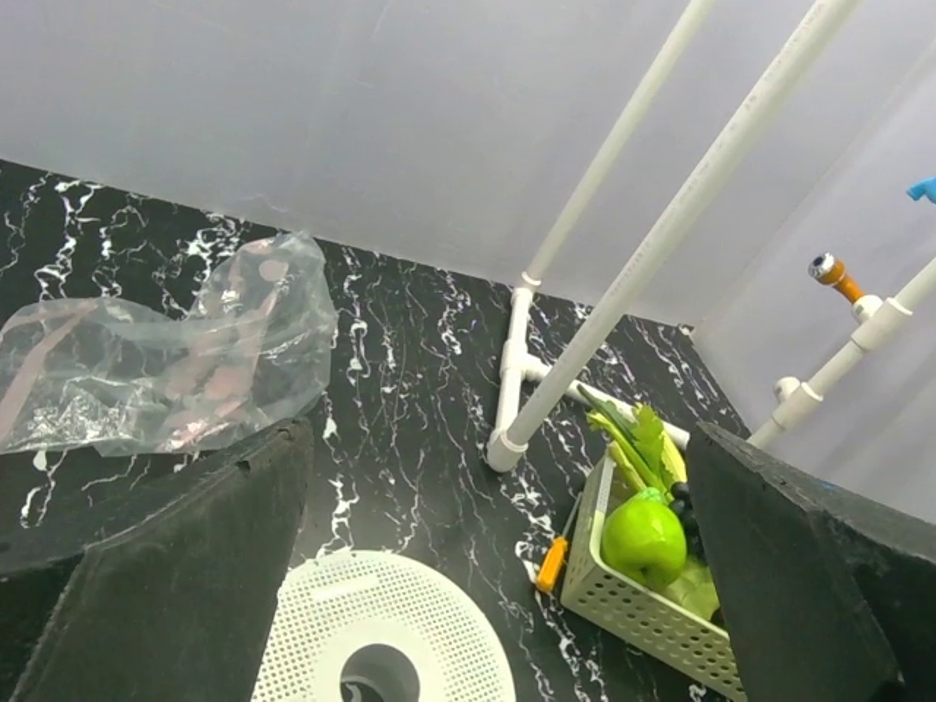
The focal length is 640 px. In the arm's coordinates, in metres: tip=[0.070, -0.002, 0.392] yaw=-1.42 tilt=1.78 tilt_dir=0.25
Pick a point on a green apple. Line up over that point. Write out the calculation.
Green apple: pixel (644, 537)
Spot straight below the gripper: below the image
Gap right in the image ≈ 0.271 m
Gap up in the image ≈ 0.237 m
Image right, in the arm's axes = (cos(yaw), sin(yaw)) = (cos(-1.42), sin(-1.42)) = (0.150, -0.989)
Image up, in the arm's axes = (-sin(yaw), cos(yaw)) = (0.989, 0.150)
Move = gap right * image right + gap up * image up = 0.271 * (0.150, -0.989) + 0.237 * (0.989, 0.150) = (0.275, -0.232) m
Target = tip + move = (0.070, -0.002) + (0.275, -0.232) = (0.345, -0.234) m
Distance to move = sqrt(0.275^2 + (-0.232)^2) = 0.360 m
Lined up already (within 0.02 m)? 0.360 >= 0.02, so no
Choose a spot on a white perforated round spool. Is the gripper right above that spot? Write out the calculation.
White perforated round spool: pixel (360, 598)
Spot straight below the gripper: below the image
Gap right in the image ≈ 0.048 m
Gap up in the image ≈ 0.148 m
Image right, in the arm's axes = (cos(yaw), sin(yaw)) = (cos(-1.42), sin(-1.42)) = (0.150, -0.989)
Image up, in the arm's axes = (-sin(yaw), cos(yaw)) = (0.989, 0.150)
Move = gap right * image right + gap up * image up = 0.048 * (0.150, -0.989) + 0.148 * (0.989, 0.150) = (0.154, -0.025) m
Target = tip + move = (0.070, -0.002) + (0.154, -0.025) = (0.224, -0.027) m
Distance to move = sqrt(0.154^2 + (-0.025)^2) = 0.156 m
Lined up (within 0.02 m)? 0.156 >= 0.02, so no
